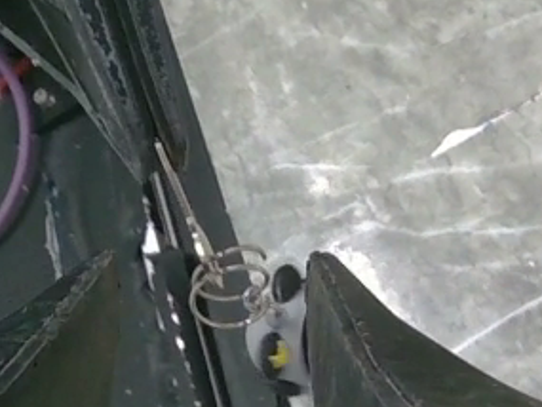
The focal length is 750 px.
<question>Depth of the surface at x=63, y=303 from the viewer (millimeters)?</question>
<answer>112 millimetres</answer>
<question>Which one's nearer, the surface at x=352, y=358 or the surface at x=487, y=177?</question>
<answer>the surface at x=352, y=358</answer>
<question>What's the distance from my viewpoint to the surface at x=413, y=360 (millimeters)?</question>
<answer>92 millimetres</answer>
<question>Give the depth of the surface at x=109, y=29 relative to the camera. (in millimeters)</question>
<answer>144 millimetres</answer>
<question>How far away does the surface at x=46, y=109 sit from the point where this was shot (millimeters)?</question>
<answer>468 millimetres</answer>
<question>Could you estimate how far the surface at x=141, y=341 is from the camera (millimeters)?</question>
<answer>375 millimetres</answer>
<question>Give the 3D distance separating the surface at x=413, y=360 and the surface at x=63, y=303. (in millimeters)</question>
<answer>52 millimetres</answer>
